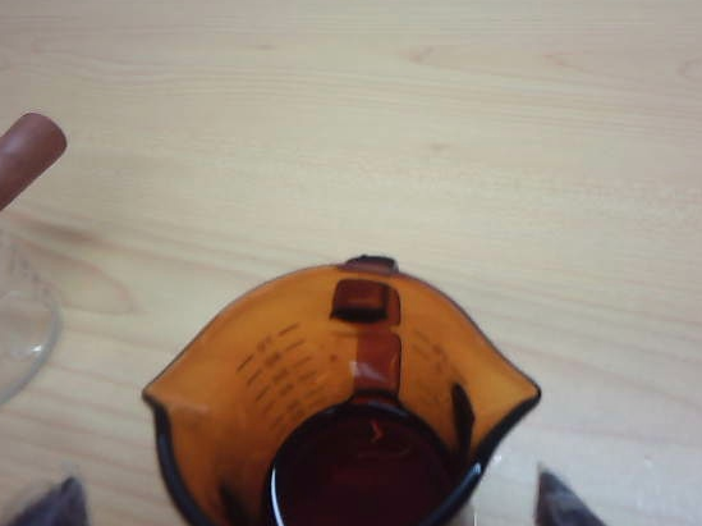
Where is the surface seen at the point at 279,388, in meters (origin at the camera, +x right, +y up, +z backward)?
(-0.016, -0.028, -0.132)

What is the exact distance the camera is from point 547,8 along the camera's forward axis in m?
0.328

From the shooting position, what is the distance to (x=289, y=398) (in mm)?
136

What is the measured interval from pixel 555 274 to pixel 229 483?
0.127 m

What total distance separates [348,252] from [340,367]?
0.081 meters

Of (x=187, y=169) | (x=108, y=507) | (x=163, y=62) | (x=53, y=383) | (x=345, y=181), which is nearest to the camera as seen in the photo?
(x=108, y=507)

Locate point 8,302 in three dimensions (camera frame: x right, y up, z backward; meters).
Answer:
(-0.124, -0.014, -0.216)

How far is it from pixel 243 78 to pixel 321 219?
129 millimetres

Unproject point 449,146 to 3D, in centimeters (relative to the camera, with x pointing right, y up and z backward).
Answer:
(4.3, 5.0, -25.1)

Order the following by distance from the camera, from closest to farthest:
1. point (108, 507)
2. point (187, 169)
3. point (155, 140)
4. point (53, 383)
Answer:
point (108, 507), point (53, 383), point (187, 169), point (155, 140)

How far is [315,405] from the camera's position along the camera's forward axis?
14.4 cm

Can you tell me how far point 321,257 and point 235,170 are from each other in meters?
0.071

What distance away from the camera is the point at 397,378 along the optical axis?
138mm

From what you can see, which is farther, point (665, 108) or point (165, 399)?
point (665, 108)

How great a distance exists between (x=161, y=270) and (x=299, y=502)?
110mm

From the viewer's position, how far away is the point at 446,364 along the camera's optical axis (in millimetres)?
117

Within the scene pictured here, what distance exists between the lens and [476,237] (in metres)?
0.210

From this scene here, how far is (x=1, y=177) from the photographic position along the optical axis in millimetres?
202

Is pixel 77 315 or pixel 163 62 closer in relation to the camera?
pixel 77 315

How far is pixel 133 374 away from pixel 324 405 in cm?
7.6

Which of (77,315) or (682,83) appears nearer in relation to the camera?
(77,315)

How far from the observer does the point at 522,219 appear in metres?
0.213

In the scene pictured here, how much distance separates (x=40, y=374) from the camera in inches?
7.61
